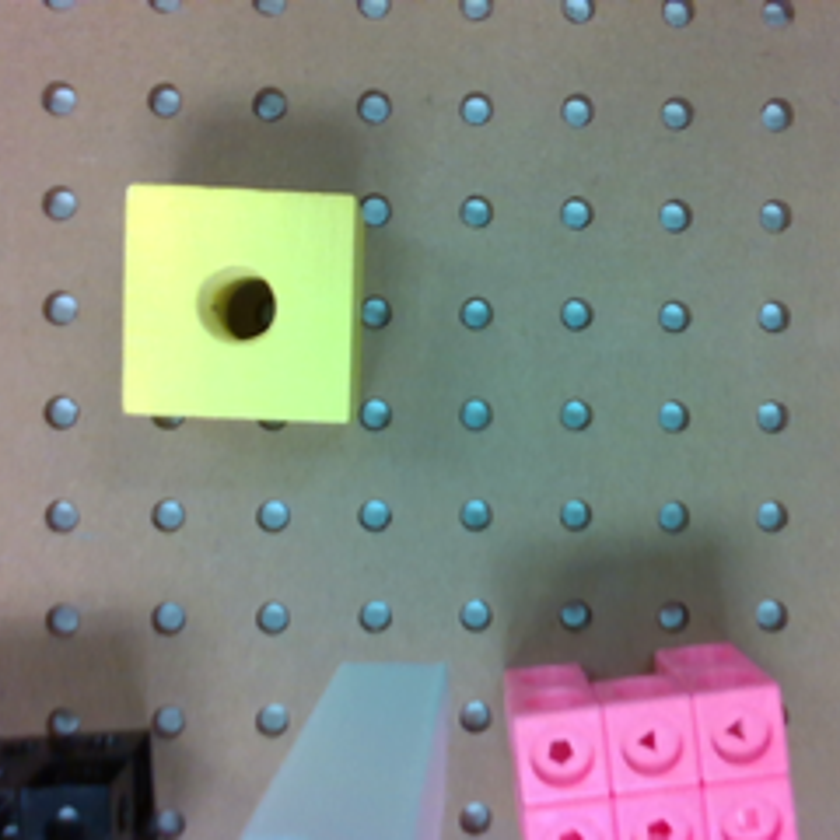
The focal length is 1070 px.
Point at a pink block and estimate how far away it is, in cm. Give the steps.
Position in the image: (645, 708)
Opposite edges: (641, 676), (655, 787)
Apparent span = sqrt((655 - 641)^2 + (787 - 676)^2) = 112 px
Real span: about 2.5 cm
Distance from the camera = focal length * real span / apparent span = 1070 * 2.5 / 112 = 23.9 cm
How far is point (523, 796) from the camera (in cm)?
23.4
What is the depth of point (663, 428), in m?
0.274
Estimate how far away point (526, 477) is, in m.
0.272
